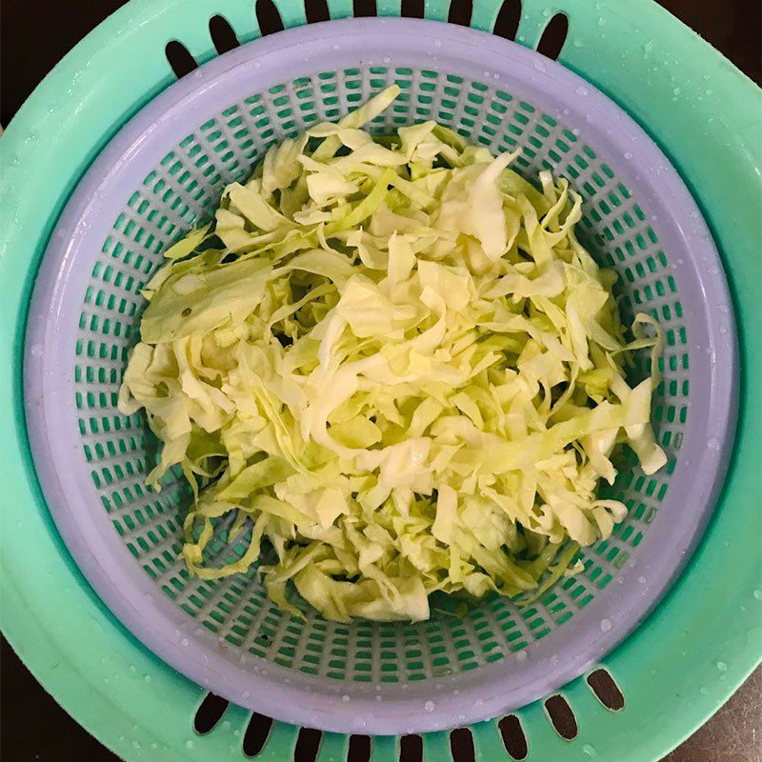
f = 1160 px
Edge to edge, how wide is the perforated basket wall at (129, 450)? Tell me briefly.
Around 21.2 centimetres across.
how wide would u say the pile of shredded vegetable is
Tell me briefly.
Probably around 15.6 centimetres.
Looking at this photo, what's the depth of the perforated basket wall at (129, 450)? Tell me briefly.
It's roughly 37.4 centimetres from the lens.
